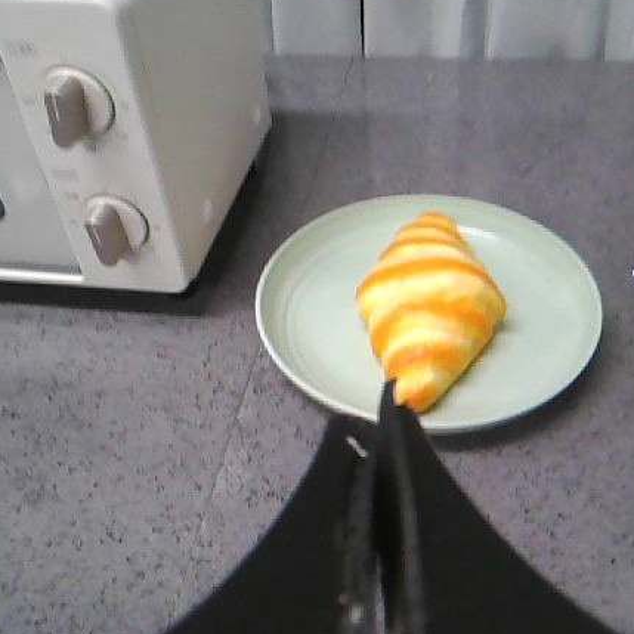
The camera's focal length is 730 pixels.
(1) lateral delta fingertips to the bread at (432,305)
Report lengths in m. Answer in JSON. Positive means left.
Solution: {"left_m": -0.033}
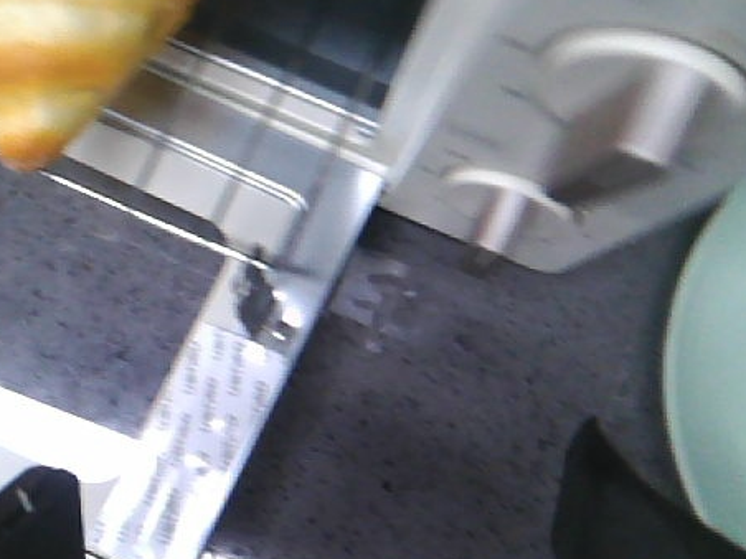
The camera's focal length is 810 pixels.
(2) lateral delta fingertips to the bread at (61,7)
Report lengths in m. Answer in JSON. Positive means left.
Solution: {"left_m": 0.059}
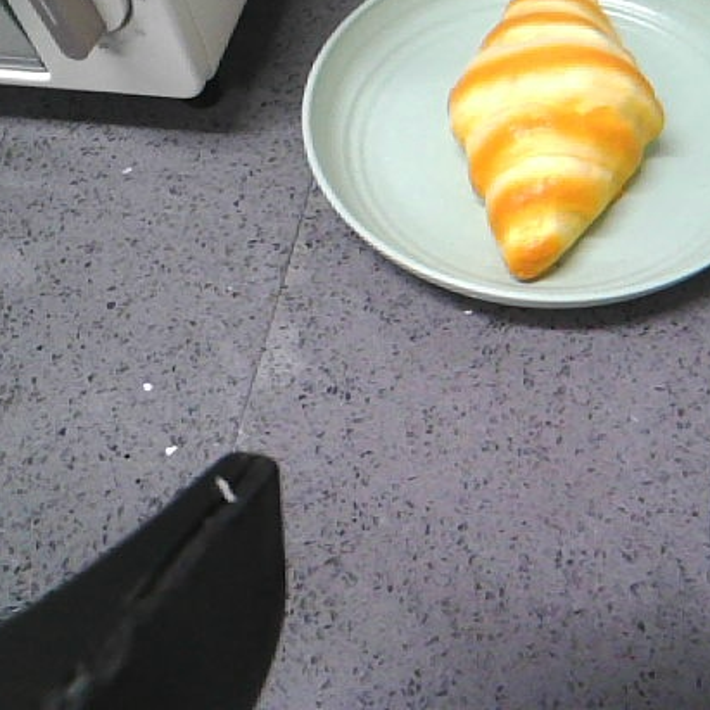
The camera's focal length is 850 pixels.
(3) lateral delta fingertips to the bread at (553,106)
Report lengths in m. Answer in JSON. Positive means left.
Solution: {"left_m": -0.024}
